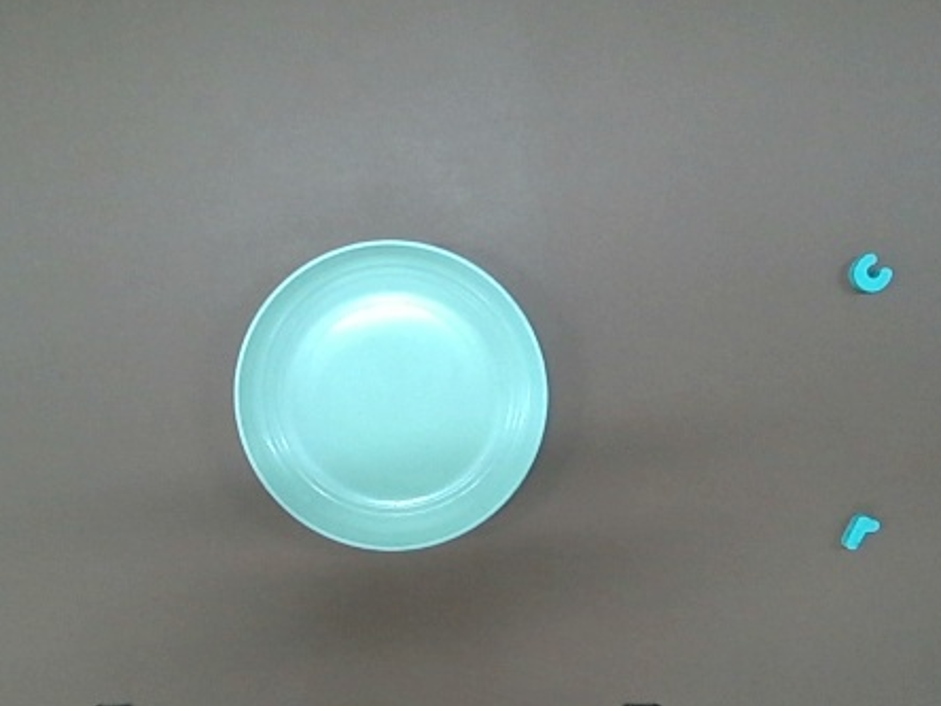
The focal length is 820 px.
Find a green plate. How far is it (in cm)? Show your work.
Location: (391, 386)
Edges: (236, 395), (545, 395)
Apparent span = 545 − 236 = 309 px
Real span ≈ 19.6 cm
Distance = focal length × real span / apparent span = 820 × 19.6 / 309 = 52.0 cm
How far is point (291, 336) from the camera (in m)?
0.52
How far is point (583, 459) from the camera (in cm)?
55.2
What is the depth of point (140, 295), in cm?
53.2
